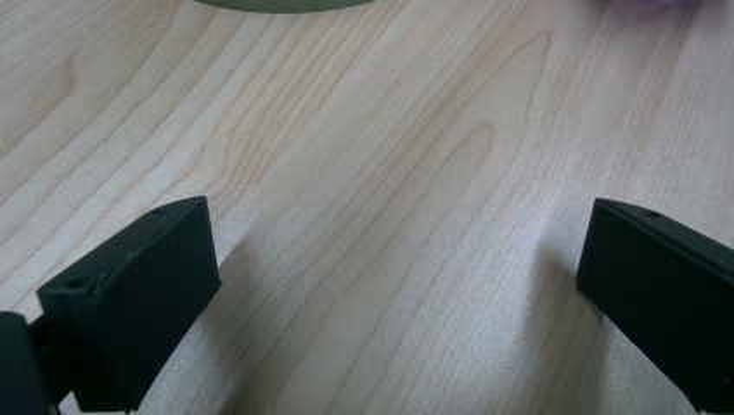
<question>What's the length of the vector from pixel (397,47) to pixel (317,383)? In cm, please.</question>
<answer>10.8</answer>
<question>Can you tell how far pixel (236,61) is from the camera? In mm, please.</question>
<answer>127</answer>
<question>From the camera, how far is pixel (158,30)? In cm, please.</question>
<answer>13.3</answer>
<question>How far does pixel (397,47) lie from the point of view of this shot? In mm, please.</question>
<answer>131</answer>
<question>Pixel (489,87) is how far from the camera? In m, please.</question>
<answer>0.123</answer>
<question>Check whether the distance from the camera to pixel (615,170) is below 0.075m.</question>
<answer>No</answer>
